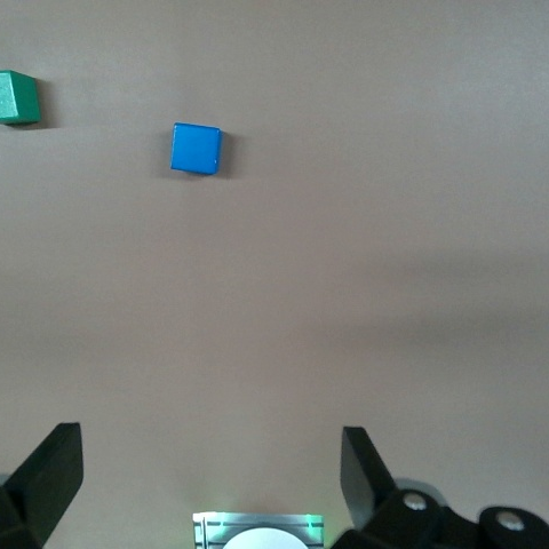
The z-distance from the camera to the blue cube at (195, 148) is 48.6 cm.
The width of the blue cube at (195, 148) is 5.4 cm.
